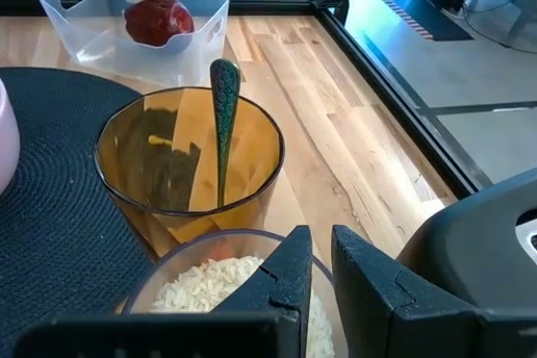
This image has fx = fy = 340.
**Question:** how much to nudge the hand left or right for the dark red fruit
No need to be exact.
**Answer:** It's 0.19 m left.

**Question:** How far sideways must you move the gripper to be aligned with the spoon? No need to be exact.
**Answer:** Approximately 0.05 m left.

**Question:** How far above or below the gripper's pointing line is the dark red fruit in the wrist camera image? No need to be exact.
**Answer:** Roughly 0.10 m up.

